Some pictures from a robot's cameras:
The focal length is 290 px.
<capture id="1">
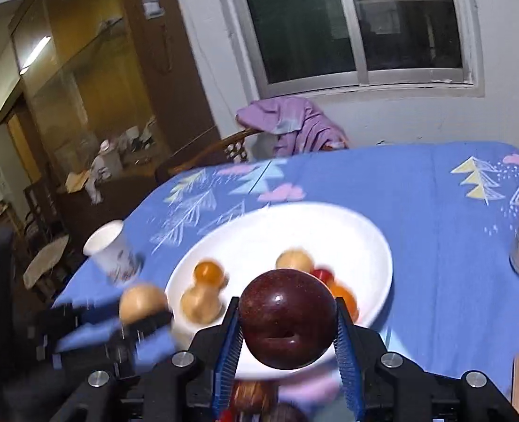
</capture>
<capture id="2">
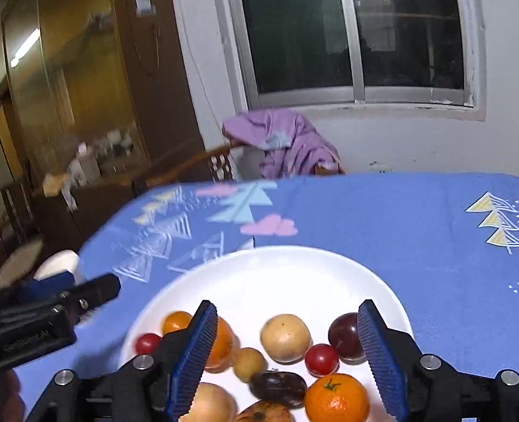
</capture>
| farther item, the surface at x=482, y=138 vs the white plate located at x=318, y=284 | the surface at x=482, y=138 |
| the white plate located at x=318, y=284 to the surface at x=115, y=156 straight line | 143.8 cm |
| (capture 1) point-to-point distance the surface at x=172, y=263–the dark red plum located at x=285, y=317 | 36.8 cm |
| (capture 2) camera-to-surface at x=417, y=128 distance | 109.4 cm |
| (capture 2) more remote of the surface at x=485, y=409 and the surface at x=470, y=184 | the surface at x=470, y=184 |
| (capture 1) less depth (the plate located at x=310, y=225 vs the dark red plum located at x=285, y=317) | the dark red plum |
